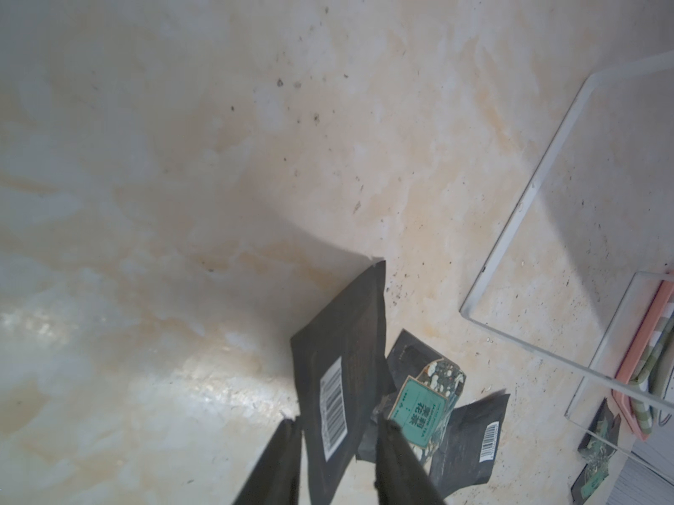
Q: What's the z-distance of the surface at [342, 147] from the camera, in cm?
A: 13.4
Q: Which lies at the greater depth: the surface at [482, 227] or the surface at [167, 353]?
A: surface at [482, 227]
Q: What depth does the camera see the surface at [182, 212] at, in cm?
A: 10.6
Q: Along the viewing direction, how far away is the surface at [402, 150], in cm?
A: 15.2
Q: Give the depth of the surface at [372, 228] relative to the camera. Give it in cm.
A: 15.1
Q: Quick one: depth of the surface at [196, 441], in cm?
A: 12.1
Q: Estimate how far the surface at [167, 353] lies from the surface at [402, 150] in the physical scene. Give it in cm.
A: 14.1
